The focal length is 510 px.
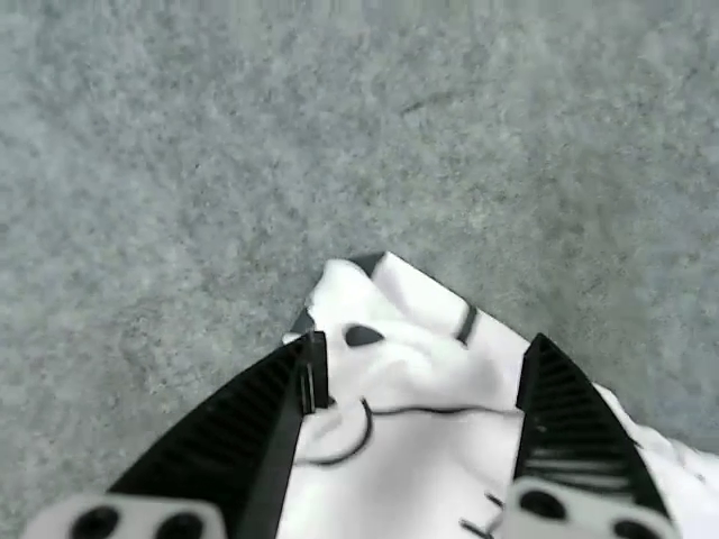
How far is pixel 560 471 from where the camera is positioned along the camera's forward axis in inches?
3.24

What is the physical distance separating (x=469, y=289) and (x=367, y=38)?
0.271ft

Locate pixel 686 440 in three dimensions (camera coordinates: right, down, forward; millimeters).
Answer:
(123, 64, 185)

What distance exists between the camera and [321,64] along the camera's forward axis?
0.493ft

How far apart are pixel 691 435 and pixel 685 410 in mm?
10

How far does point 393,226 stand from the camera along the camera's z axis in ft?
0.523

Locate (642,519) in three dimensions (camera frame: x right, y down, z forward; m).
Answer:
(0.041, 0.035, 0.071)

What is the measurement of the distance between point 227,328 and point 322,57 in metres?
0.086

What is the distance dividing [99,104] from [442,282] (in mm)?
114

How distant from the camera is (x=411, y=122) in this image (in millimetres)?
156

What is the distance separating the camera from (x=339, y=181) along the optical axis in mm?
156

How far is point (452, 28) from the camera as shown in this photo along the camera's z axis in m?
0.153

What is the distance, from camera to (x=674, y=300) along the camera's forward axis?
176mm

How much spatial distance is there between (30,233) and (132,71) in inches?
2.14

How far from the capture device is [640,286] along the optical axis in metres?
0.173

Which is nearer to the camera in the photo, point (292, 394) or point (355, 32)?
point (292, 394)

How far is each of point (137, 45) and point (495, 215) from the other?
0.117m

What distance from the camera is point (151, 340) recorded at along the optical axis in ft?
0.506

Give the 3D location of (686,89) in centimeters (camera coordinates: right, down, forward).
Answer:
(10.8, -5.6, 16.2)

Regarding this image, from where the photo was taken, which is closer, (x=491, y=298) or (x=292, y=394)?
(x=292, y=394)

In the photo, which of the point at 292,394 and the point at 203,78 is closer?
the point at 292,394
